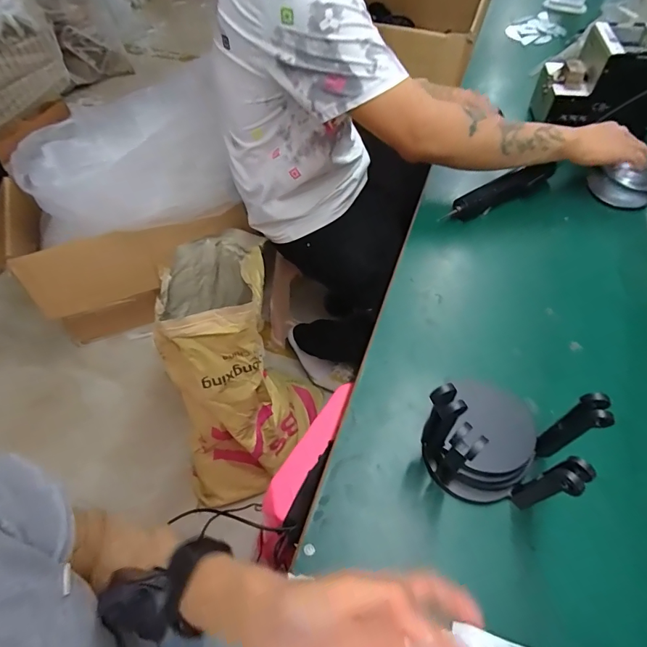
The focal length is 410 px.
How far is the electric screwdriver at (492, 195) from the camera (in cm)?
65.1
